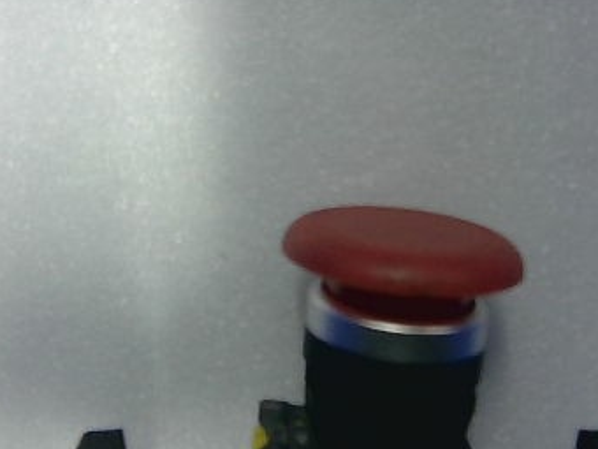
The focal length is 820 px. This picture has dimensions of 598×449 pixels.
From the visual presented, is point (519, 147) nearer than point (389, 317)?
No

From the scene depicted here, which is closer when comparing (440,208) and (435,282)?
(435,282)

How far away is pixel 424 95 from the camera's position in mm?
151

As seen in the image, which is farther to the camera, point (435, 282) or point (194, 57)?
point (194, 57)

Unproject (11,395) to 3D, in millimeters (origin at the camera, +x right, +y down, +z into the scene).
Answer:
(-55, 32, 158)

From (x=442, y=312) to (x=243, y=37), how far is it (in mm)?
61

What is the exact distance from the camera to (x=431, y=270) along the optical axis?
122 mm

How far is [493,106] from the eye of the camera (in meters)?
0.15

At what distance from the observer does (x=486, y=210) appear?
155mm

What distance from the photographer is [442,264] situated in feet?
0.41

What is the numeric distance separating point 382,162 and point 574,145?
3.6 cm

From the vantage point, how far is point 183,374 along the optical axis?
159 mm

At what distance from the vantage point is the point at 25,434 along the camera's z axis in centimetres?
15.9

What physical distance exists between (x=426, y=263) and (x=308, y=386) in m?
0.03

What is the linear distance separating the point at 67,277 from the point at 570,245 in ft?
0.31

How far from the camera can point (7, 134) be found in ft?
0.49

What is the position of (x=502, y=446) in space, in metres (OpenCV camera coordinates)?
(0.040, 0.043, 0.163)

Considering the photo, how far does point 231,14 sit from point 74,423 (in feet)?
0.27

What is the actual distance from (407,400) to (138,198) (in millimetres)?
62

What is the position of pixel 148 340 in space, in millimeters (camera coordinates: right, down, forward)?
(-29, 22, 157)

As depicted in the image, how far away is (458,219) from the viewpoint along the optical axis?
0.15m
